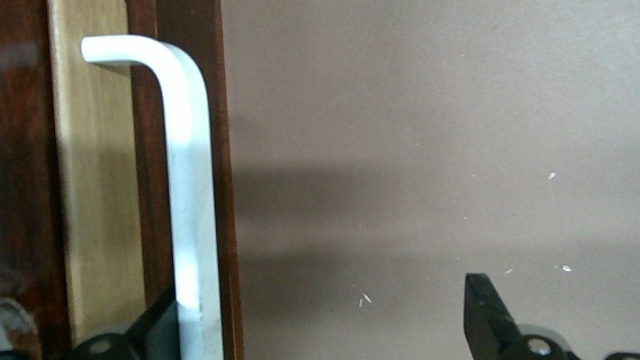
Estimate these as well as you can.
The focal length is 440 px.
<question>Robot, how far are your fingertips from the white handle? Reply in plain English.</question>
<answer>Right now, the white handle is 3.9 inches from the gripper tips.</answer>
